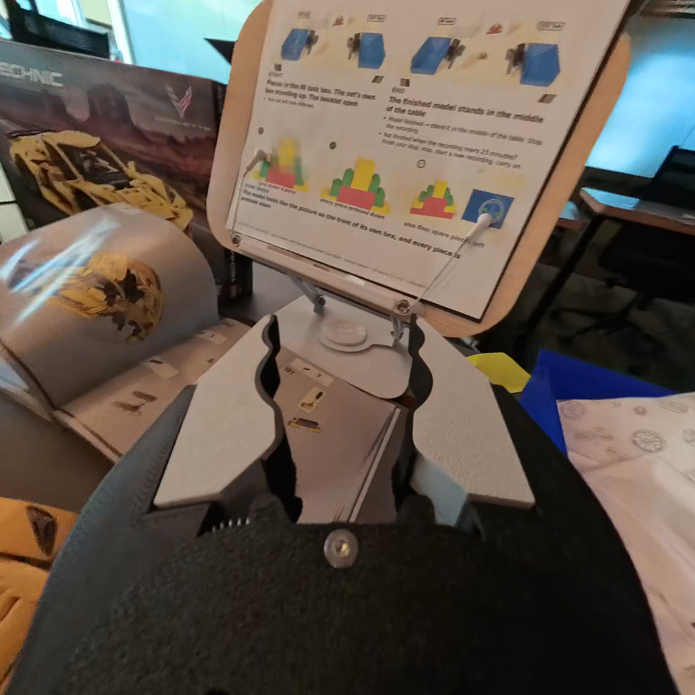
[request] Camera distance of the spot at pixel x=485, y=493?
[reply] 2.4in
[request] Tell me how far into the scene the spot at pixel x=442, y=39 sits, measured from the camera.
[reply] 8.9in
[request] Along the viewing direction, how far away is the spot at pixel x=685, y=67?
[reply] 91.1in
